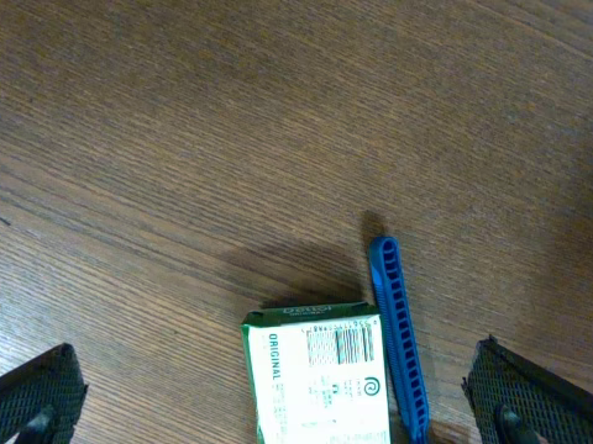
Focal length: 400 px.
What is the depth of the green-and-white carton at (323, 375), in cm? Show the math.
Actual size: about 5.2 cm
Edge pixels: (251, 381), (385, 371)
Size in the image = sqrt((385 - 251)^2 + (381 - 371)^2) = 134 px
Distance from the camera = focal length * actual size / size in the image = 400 * 5.2 / 134 = 15.5 cm
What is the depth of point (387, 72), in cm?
18.0
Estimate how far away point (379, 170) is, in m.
0.181
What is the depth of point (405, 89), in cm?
18.0
